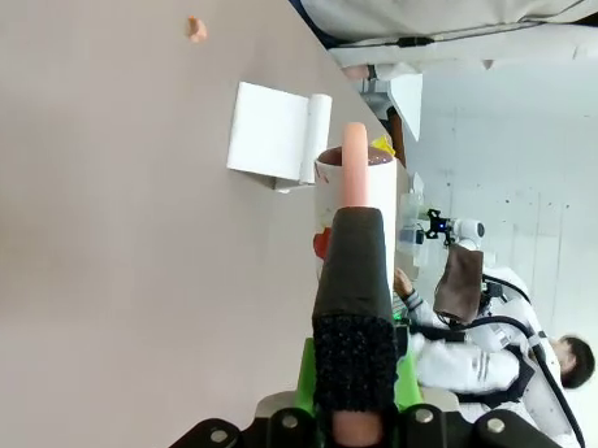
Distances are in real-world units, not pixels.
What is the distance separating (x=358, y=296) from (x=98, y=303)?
0.986 feet

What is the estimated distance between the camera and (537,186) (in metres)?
3.642

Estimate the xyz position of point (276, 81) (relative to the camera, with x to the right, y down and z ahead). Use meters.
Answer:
(-0.031, -0.191, 0.611)

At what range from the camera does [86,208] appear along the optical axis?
33.3cm

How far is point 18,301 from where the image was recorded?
0.909ft

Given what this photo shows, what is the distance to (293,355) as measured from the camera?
744 mm

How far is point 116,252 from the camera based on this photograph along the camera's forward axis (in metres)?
0.366

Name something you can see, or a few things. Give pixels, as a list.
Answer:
- lint roller (354, 172)

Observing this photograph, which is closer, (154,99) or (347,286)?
(347,286)

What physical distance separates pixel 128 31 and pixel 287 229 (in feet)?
1.292

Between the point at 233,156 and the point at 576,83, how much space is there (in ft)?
11.654

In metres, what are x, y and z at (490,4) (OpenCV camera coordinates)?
(0.313, -0.361, 0.673)

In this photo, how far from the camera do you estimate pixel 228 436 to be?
9.3 cm

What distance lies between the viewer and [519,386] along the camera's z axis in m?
1.064

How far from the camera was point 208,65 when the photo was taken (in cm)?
46.3

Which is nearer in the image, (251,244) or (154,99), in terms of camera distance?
(154,99)

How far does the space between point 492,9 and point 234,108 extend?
1.580 feet

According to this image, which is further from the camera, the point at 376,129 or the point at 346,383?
the point at 376,129
